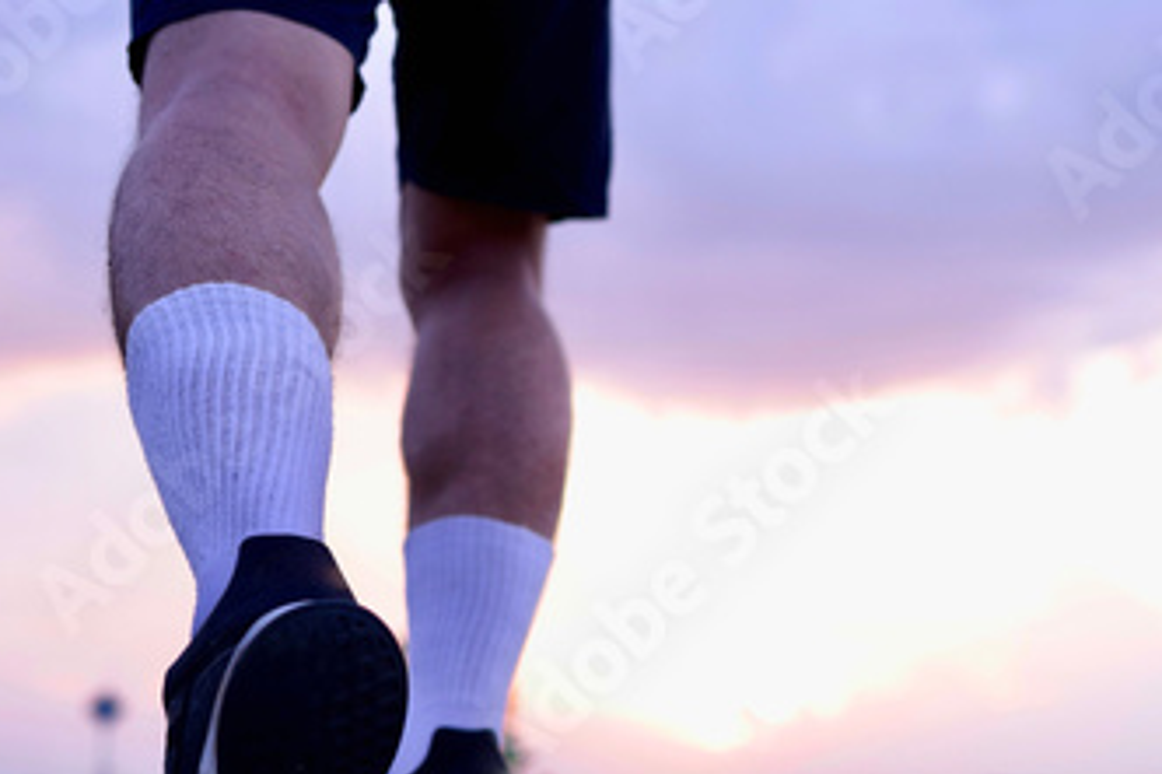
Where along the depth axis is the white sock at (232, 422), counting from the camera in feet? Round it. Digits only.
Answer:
5
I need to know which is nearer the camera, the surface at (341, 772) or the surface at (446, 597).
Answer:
surface at (341, 772)
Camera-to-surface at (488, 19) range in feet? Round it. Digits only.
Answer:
6
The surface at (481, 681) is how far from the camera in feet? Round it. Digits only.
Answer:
6
